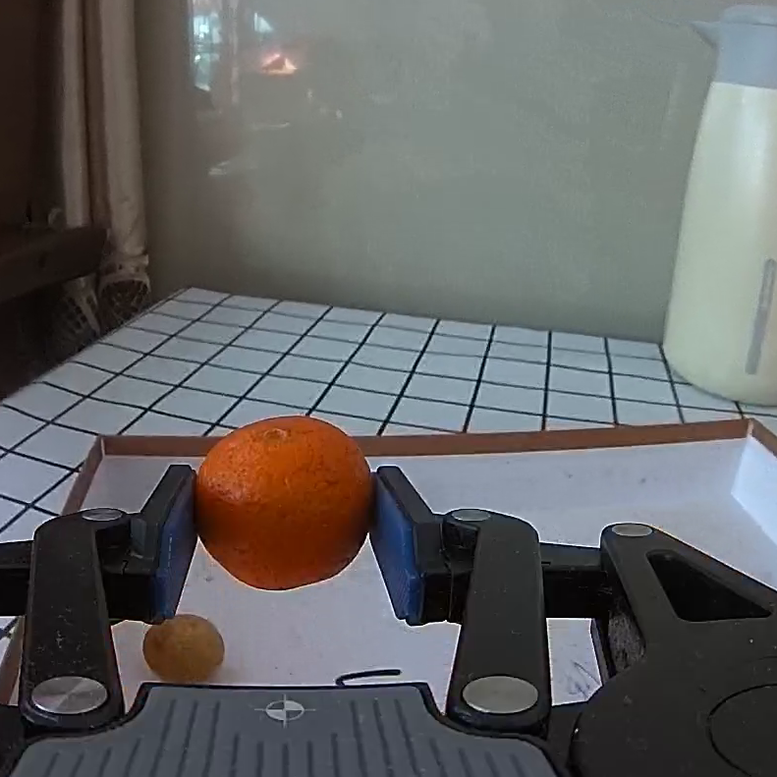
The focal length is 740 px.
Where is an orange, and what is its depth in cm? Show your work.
Pixel: (283, 494)
Endpoints: (283, 416), (283, 588)
Apparent size = 588 − 416 = 172 px
Real size ≈ 3.3 cm
Depth = focal length × real size ÷ apparent size = 740 × 3.3 ÷ 172 = 14.2 cm
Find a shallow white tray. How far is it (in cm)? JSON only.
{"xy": [730, 489], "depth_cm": 32.8}
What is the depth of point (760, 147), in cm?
40.2
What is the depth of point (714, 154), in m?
0.430
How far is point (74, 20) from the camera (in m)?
0.636
